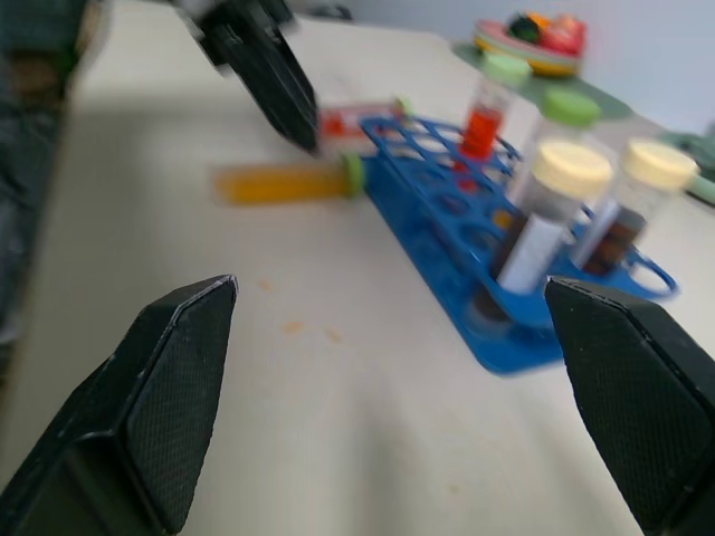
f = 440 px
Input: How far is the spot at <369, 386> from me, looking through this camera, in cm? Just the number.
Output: 22.3
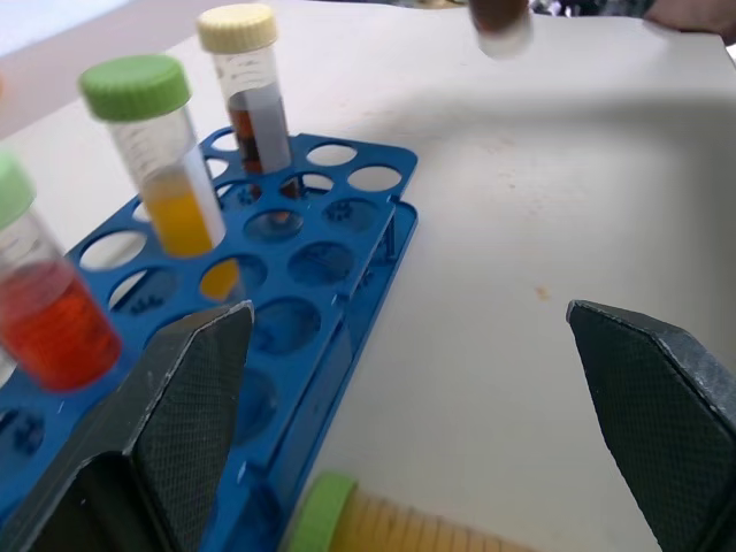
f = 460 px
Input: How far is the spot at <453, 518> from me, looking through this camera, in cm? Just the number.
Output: 15.4
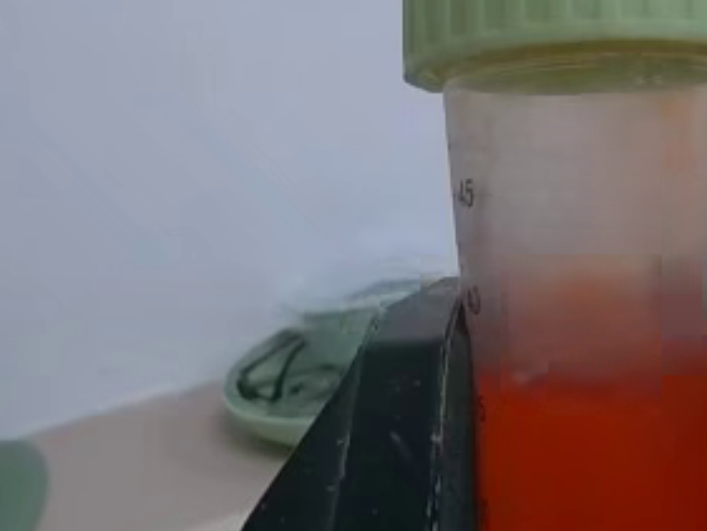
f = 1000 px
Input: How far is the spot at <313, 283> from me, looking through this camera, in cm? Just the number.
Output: 64.6
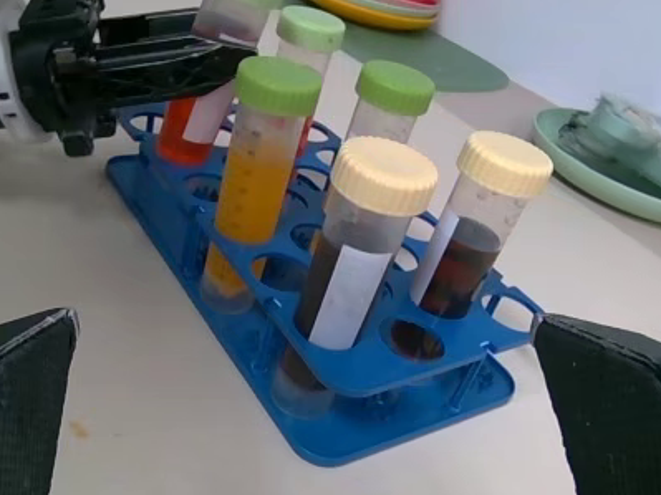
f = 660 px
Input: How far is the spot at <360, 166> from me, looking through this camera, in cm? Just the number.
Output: 21.8
